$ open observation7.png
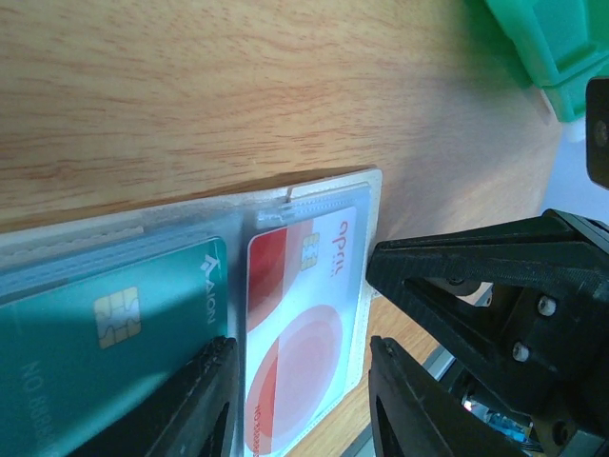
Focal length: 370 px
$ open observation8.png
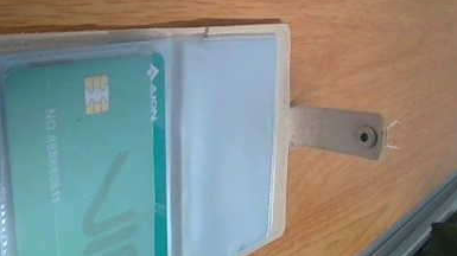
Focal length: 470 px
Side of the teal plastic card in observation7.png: left.
